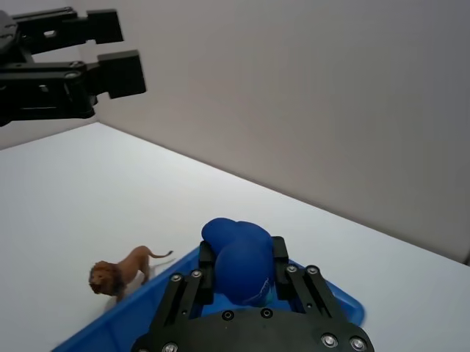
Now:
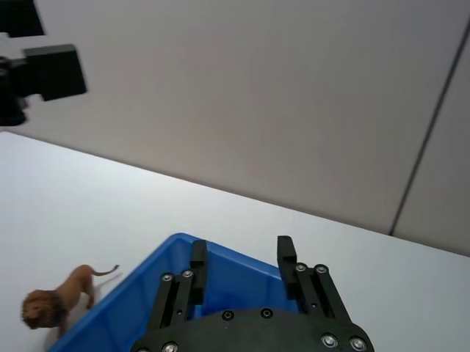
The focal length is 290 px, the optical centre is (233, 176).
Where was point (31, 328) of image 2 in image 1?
[95, 292]
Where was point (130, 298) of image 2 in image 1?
hidden
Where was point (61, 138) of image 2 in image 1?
[138, 129]
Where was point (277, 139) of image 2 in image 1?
[341, 146]
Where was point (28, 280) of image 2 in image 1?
[98, 251]
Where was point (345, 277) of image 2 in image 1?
[400, 302]
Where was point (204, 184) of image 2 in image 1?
[261, 185]
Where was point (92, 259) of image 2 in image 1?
[149, 241]
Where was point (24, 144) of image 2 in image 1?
[108, 133]
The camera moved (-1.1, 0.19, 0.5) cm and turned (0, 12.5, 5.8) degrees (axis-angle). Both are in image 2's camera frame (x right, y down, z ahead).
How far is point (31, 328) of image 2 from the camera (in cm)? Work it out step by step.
Same point in image 1: (95, 292)
Lens distortion: small
Without the rotation = (95, 292) rotated by (0, -12.5, -5.8) degrees = (22, 327)
Disparity in x = 22 − 31 = -9 px, too small to triangulate
Depth ≈ 26.8 cm
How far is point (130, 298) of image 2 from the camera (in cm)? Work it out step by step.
Same point in image 1: hidden, so can't triangulate
Depth ≈ 28.6 cm
